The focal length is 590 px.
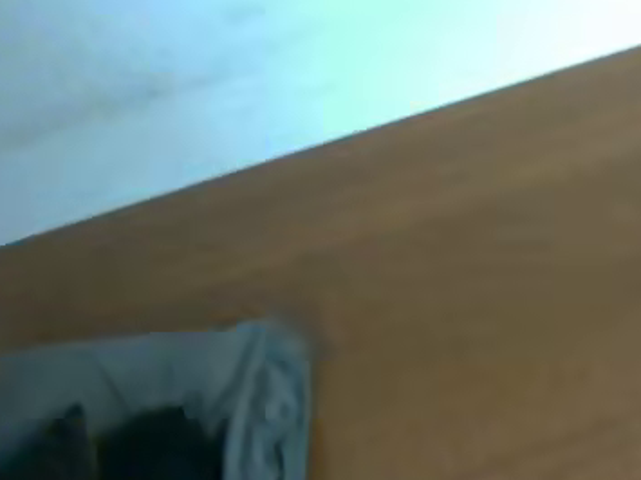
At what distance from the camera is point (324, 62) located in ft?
1.905

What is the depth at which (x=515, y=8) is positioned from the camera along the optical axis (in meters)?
0.556

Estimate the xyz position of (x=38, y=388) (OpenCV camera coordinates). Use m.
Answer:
(-0.222, 0.118, 0.492)

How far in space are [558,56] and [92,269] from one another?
0.542m

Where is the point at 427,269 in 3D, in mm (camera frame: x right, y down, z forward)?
(93, 26, 505)

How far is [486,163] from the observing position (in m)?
0.562

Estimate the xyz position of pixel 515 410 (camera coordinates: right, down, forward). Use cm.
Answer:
(13.9, 12.2, 40.8)

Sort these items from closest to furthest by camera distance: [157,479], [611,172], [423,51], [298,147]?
[157,479]
[611,172]
[423,51]
[298,147]

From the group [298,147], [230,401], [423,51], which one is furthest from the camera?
[298,147]

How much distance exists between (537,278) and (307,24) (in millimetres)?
312

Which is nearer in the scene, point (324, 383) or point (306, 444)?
point (306, 444)

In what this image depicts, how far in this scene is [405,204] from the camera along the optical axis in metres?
0.560

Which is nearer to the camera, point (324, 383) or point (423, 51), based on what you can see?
point (324, 383)

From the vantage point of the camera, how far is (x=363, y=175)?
602 mm

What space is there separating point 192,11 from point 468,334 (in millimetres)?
368

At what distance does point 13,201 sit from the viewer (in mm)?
665

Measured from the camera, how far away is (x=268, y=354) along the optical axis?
44.9 centimetres

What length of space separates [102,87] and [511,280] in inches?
16.47

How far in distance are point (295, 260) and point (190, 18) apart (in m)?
0.238

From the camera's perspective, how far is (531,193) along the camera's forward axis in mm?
521

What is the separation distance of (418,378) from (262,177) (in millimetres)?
298

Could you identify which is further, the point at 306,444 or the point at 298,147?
the point at 298,147

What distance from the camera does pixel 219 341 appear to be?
476 mm
